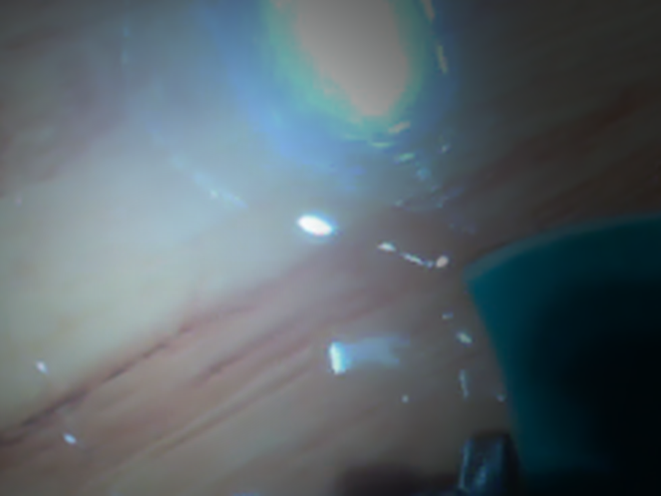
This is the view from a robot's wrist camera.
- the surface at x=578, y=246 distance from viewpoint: 21.4 centimeters
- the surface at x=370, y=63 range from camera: 21.9 centimeters
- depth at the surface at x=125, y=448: 22.7 centimeters
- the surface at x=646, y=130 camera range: 21.5 centimeters
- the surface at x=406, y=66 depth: 21.8 centimeters
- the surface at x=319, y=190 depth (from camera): 22.1 centimeters
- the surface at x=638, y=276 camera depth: 20.8 centimeters
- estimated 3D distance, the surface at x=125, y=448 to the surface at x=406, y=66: 8.4 centimeters
